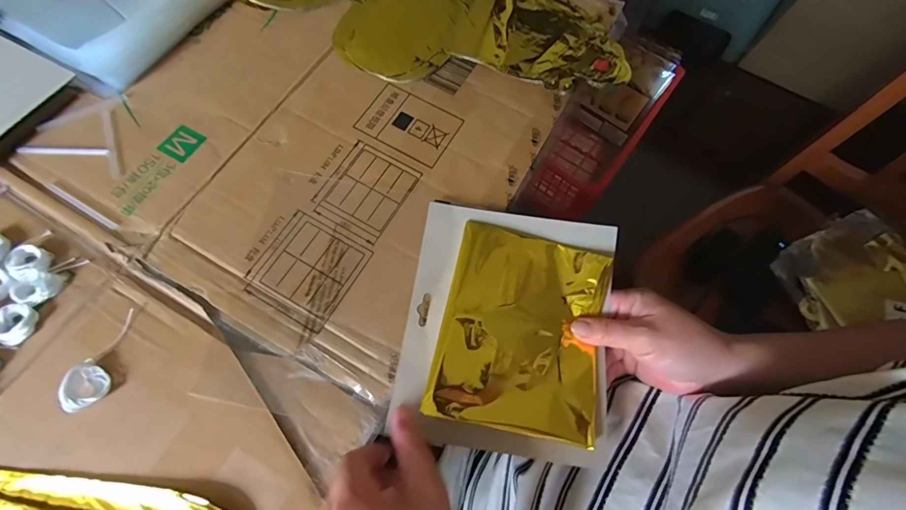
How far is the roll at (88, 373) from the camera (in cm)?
28.9
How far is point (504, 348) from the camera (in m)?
0.305
